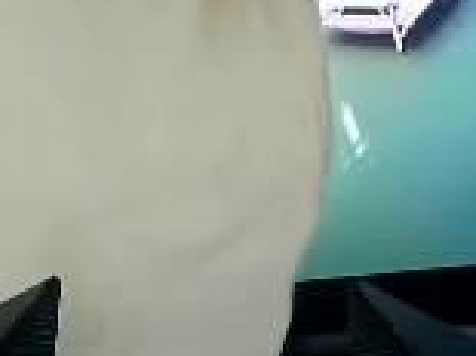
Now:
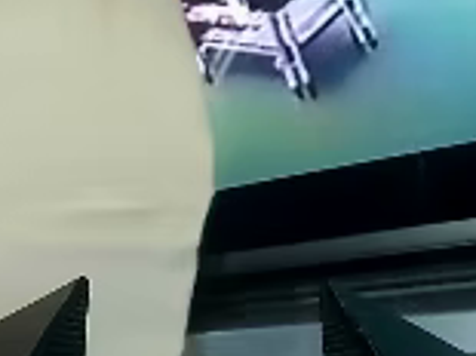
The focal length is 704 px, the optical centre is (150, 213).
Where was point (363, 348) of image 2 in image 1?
on the gripper
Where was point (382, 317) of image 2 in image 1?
on the gripper
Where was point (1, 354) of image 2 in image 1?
on the gripper
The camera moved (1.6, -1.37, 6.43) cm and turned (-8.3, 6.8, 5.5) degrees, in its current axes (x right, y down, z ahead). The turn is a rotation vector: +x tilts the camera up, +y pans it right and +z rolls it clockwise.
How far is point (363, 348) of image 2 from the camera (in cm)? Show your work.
In image 1: it moves with the camera, so can't triangulate
Estimated depth ≈ 14.3 cm
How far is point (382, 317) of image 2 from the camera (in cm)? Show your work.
In image 1: it moves with the camera, so can't triangulate
Estimated depth ≈ 15.0 cm
